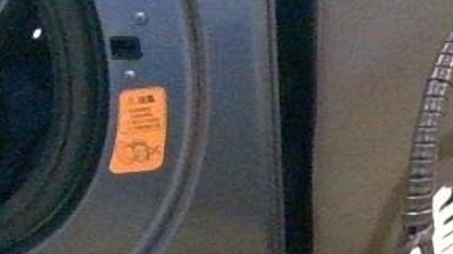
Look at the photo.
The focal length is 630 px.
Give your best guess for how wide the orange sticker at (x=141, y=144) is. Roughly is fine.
Just about 3 cm.
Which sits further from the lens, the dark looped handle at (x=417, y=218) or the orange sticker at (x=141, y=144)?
My answer is the orange sticker.
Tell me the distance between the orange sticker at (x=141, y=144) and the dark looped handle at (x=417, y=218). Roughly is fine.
Straight line: 22 cm.
